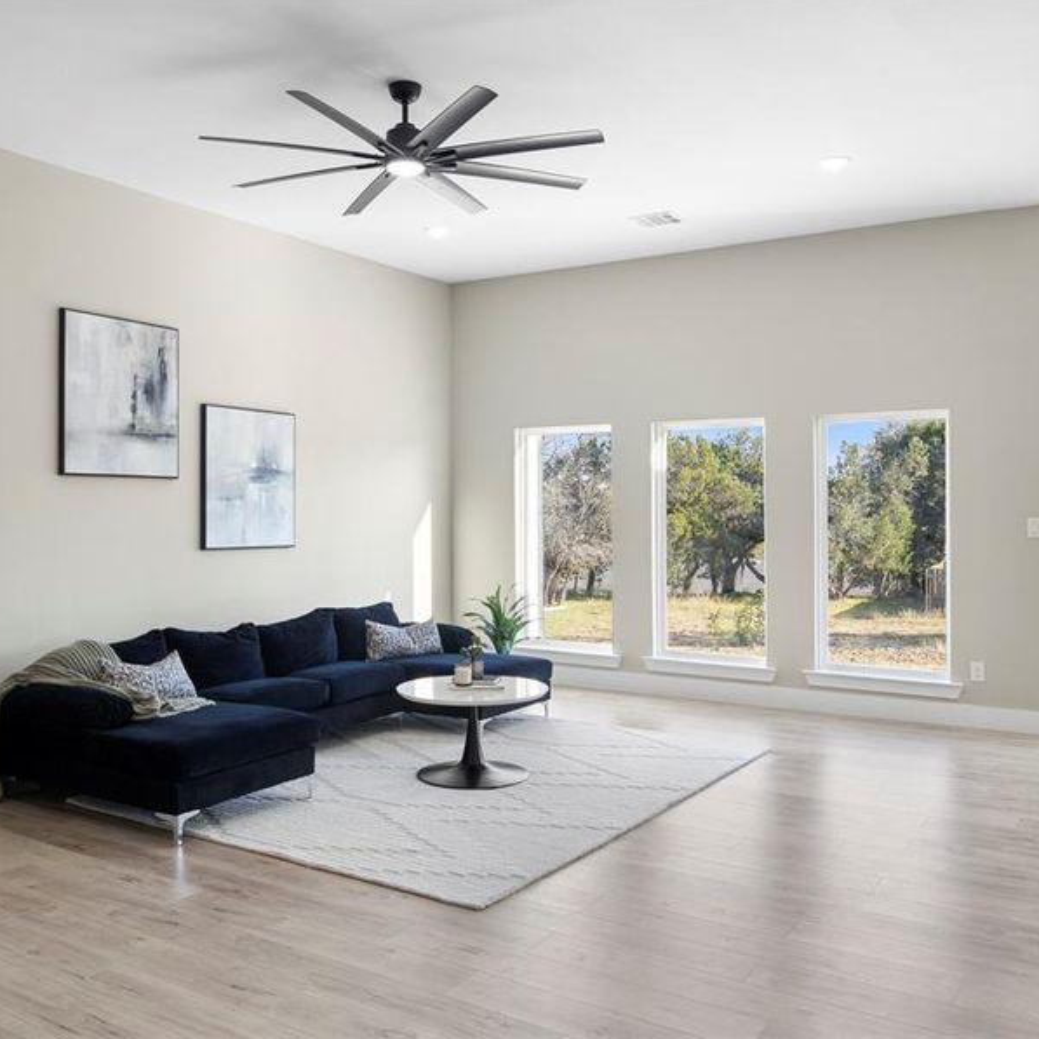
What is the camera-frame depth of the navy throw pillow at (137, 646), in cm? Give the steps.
Edge pixels: (115, 653), (165, 636)
Real span across the view ~ 28.7 cm
Span in pixels = sqrt((165 - 115)**2 + (653 - 636)**2) = 53 px
Focal length ~ 1010 px
Distance = focal length * real span / span in pixels = 1010 * 28.7 / 53 = 546.9 cm
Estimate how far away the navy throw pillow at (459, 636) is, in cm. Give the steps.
Edge pixels: (440, 638), (477, 638)
Real span across the view ~ 25.8 cm
Span in pixels = 477 - 440 = 37 px
Distance = focal length * real span / span in pixels = 1010 * 25.8 / 37 = 704.3 cm
